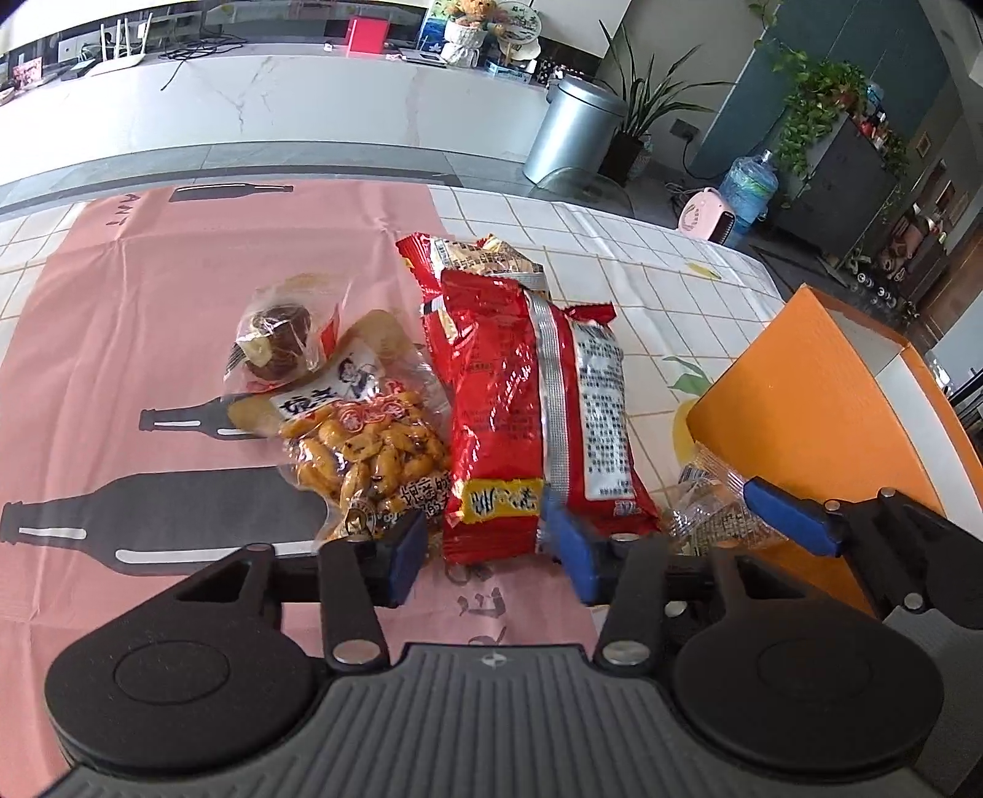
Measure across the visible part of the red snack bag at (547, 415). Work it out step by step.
True size ≈ 6.7 cm
Edge pixels: (452, 416), (625, 415)
Size in pixels = √((625 - 452)² + (416 - 415)²) = 173 px
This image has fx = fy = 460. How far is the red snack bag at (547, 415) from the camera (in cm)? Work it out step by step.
Distance = focal length · true size / size in pixels = 460 · 6.7 / 173 = 17.8 cm
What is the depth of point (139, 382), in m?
0.171
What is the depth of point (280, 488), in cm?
16.9
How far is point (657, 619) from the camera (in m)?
0.067
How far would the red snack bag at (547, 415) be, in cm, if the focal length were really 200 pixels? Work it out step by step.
Distance = focal length · true size / size in pixels = 200 · 6.7 / 173 = 7.7 cm
